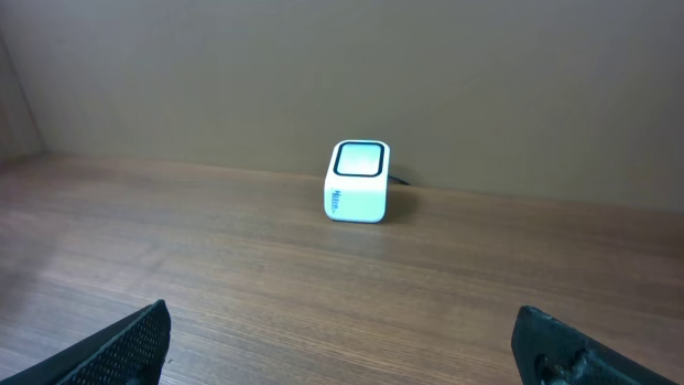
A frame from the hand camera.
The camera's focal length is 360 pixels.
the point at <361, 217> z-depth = 20.6 in
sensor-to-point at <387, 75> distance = 22.7 in
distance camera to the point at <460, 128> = 22.7 in
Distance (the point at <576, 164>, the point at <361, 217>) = 13.5 in
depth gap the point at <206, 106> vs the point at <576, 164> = 6.4 in
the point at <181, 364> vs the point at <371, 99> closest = The point at <181, 364>
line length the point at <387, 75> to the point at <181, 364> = 19.0 in
